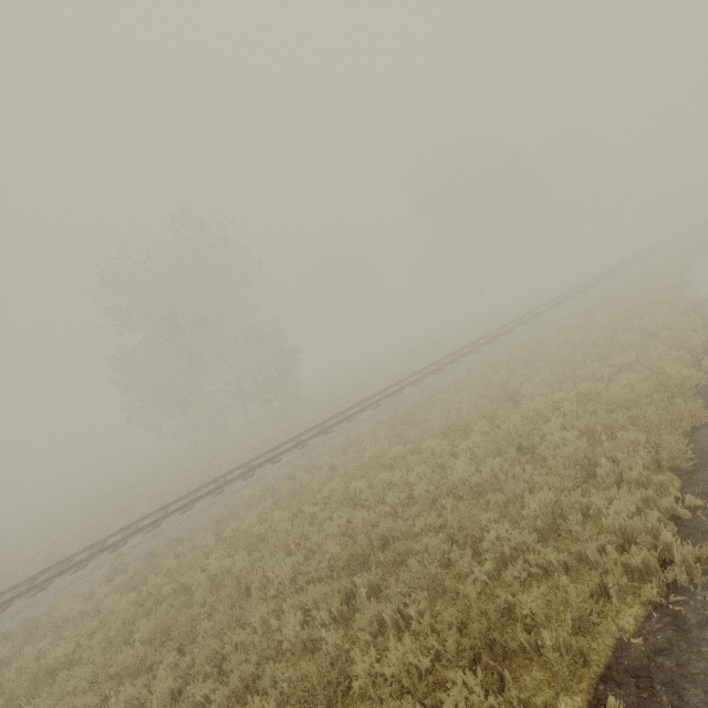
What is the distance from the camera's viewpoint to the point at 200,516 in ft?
41.4

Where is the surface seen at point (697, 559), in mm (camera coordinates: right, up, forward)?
(4147, -2477, 4273)

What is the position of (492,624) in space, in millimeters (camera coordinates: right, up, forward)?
(1651, -3217, 4211)

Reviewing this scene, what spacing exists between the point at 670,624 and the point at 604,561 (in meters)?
0.75

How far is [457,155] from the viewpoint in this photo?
34969mm

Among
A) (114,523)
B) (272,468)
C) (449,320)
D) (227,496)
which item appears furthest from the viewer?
(449,320)

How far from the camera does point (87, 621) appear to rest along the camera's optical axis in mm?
9070

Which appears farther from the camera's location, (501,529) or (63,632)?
(63,632)

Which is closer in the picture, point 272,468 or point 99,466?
point 272,468

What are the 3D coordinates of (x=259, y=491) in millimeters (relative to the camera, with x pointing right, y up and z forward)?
(-3407, -4961, 12750)

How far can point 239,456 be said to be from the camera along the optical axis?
20.3m

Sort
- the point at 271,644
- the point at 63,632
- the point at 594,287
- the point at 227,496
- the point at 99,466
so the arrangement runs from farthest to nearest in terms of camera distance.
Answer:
the point at 99,466 > the point at 594,287 > the point at 227,496 > the point at 63,632 > the point at 271,644

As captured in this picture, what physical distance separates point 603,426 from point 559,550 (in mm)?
3238

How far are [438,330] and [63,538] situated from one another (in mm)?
32407

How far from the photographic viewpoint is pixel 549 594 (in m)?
4.79

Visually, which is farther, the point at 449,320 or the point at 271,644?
the point at 449,320

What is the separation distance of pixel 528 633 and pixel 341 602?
116 inches

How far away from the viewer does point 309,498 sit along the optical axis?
10.3 m

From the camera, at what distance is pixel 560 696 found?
368cm

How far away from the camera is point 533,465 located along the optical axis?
25.6 ft
